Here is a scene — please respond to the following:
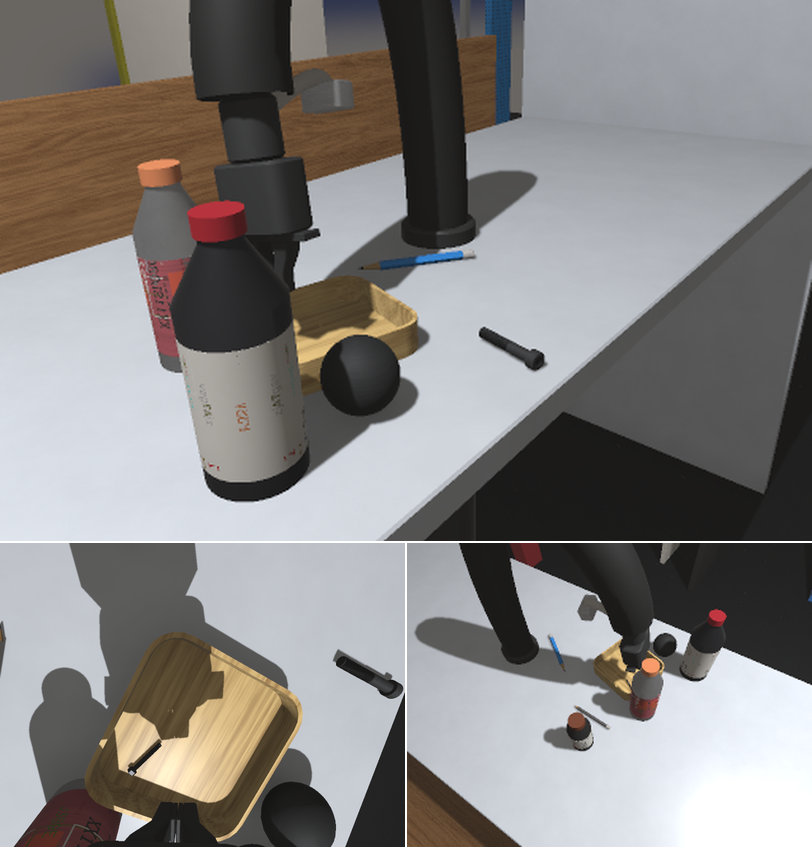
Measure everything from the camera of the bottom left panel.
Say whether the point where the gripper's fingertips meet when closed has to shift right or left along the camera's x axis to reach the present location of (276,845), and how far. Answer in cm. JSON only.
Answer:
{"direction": "right", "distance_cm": 7.1}

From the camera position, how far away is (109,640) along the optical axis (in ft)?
0.551

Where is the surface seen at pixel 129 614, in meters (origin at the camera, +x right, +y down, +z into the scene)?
(-0.053, -0.058, 0.166)

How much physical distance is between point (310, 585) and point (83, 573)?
0.553 ft

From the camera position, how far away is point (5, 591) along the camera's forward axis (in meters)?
0.152

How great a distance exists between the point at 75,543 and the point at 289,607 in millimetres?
159

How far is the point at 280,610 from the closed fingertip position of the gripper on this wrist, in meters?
0.164

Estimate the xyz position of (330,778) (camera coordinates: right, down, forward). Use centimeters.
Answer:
(12.4, 8.0, 22.3)

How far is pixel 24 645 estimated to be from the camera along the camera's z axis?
16.0 cm

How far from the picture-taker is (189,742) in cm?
19.0

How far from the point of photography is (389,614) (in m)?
0.200

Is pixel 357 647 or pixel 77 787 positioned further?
pixel 357 647

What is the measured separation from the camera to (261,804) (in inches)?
8.52

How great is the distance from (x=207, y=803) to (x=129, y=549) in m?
0.207

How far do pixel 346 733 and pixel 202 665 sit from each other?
5.99 inches

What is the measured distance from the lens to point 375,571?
19.0cm

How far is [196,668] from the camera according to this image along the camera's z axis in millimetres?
179

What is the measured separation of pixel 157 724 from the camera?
0.183 m

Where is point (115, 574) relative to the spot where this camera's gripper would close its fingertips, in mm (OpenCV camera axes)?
(-46, -154, 21)

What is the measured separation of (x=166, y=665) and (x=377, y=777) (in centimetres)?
143.5

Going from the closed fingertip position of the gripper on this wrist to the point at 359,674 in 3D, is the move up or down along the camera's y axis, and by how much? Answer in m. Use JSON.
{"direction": "up", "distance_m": 0.088}

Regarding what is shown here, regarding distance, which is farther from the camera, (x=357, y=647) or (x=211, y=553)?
(x=357, y=647)

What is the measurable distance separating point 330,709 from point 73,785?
0.223 m

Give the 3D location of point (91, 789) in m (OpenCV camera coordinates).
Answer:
(-0.076, 0.064, 0.158)

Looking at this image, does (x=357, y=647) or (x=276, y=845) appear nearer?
(x=276, y=845)
